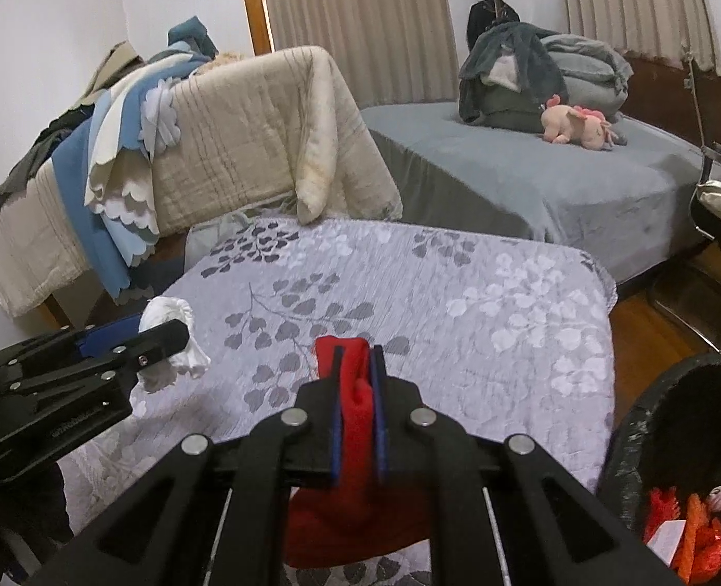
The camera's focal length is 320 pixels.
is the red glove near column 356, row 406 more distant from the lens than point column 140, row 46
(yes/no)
no
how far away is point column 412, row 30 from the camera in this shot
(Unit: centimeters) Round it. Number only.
186
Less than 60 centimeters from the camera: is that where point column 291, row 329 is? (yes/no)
yes
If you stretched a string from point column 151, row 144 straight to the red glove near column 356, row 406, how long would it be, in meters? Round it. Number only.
0.55
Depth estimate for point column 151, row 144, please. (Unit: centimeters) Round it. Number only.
41
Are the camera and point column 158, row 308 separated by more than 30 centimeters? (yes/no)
no
